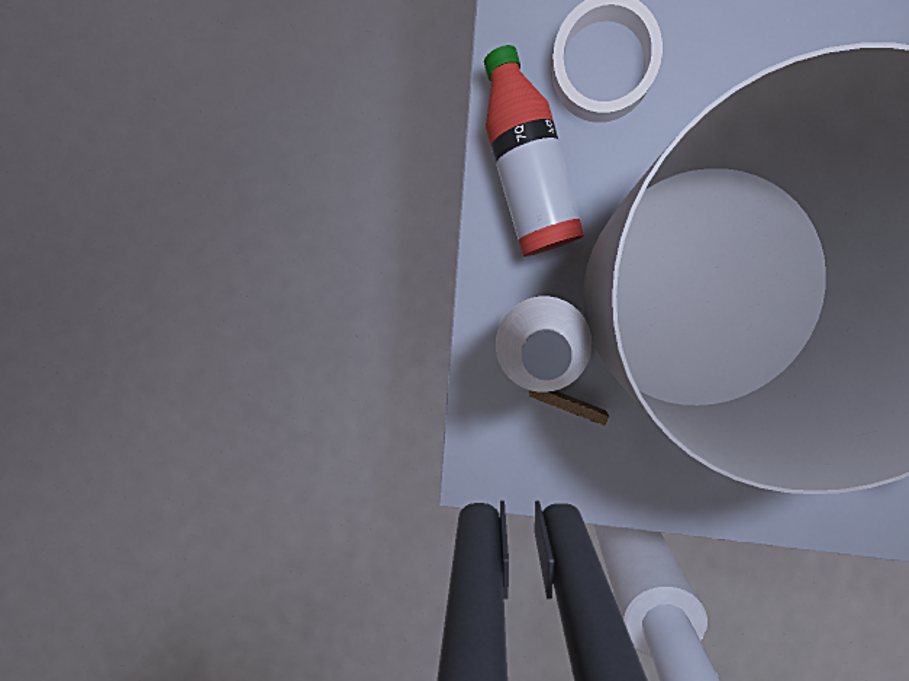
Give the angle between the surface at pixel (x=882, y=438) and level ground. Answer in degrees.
roughly 89 degrees
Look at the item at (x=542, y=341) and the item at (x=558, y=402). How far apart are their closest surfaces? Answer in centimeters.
roughly 1.8 cm
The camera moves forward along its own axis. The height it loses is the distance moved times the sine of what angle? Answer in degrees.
roughly 79 degrees
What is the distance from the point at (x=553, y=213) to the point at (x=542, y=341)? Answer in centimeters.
roughly 17.3 cm
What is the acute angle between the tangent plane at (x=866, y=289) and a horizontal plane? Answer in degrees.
roughly 87 degrees
